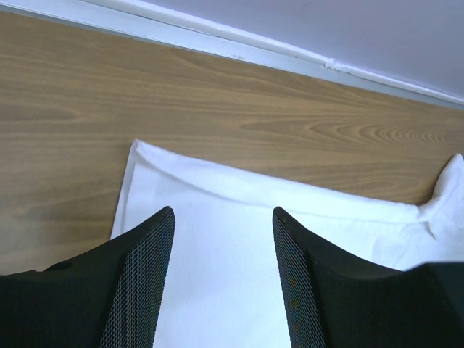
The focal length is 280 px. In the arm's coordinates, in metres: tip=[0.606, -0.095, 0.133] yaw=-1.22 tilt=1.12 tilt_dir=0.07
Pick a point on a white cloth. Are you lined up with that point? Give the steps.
White cloth: pixel (222, 300)
Going straight down, the gripper lands at: (163, 218)
Gap right in the image ≈ 0.058 m
Gap up in the image ≈ -0.074 m
Image right, in the arm's axes = (cos(yaw), sin(yaw)) = (cos(-1.22), sin(-1.22)) = (0.344, -0.939)
Image up, in the arm's axes = (-sin(yaw), cos(yaw)) = (0.939, 0.344)
Move = gap right · image right + gap up · image up = 0.058 · (0.344, -0.939) + (-0.074) · (0.939, 0.344) = (-0.050, -0.080) m
Goal = tip + move = (0.606, -0.095) + (-0.050, -0.080) = (0.556, -0.175) m
Distance to move = √((-0.050)² + (-0.080)²) = 0.094 m
Lined up (within 0.02 m)? 0.094 ≥ 0.02, so no
